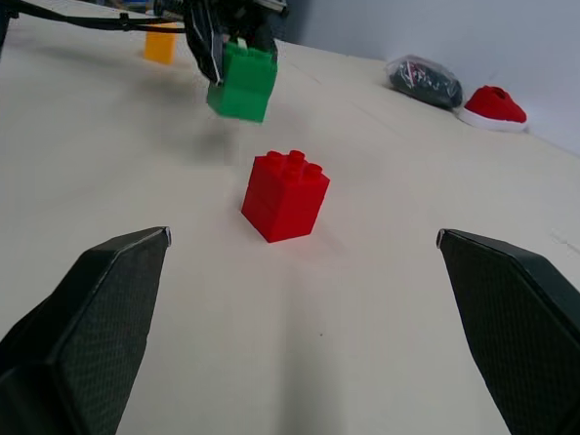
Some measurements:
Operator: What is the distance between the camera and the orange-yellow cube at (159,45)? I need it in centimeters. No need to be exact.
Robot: 42
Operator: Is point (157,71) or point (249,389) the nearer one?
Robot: point (249,389)
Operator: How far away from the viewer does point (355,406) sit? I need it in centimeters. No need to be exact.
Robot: 14
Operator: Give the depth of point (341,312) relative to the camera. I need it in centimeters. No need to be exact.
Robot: 18
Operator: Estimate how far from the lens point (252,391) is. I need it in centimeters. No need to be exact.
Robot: 13
